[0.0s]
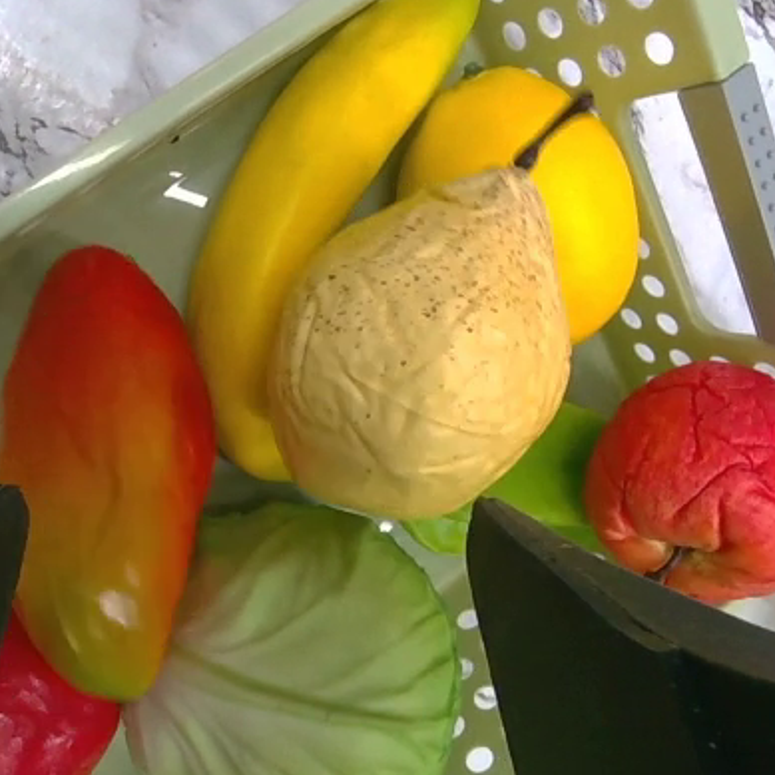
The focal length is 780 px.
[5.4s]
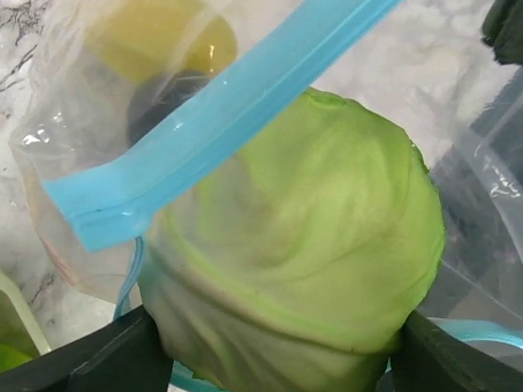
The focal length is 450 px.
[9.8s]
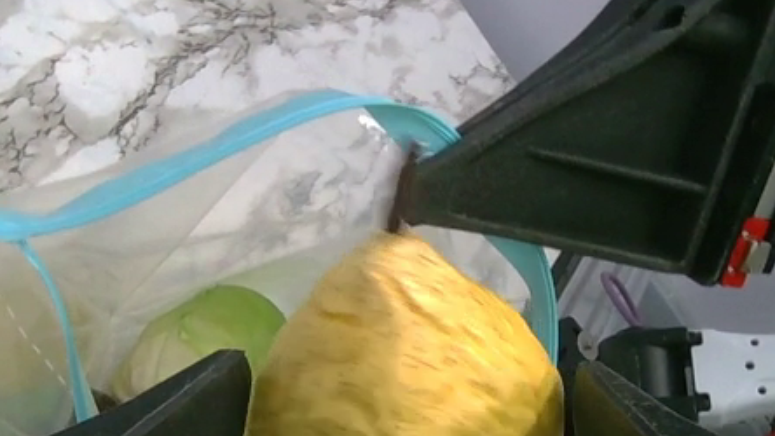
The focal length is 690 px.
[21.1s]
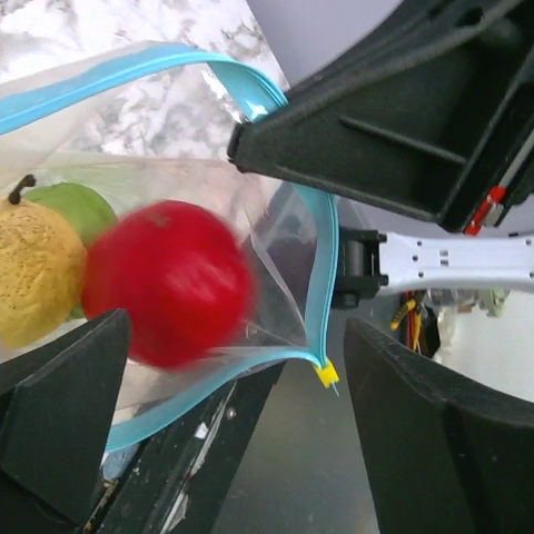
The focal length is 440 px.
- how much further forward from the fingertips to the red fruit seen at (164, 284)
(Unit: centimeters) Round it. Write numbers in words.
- four centimetres
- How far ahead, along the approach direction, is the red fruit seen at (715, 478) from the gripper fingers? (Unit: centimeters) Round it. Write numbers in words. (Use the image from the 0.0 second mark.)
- four centimetres
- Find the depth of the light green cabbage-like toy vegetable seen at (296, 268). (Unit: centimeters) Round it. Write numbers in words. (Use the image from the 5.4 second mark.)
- ten centimetres
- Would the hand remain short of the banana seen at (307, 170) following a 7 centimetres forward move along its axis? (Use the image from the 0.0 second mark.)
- yes
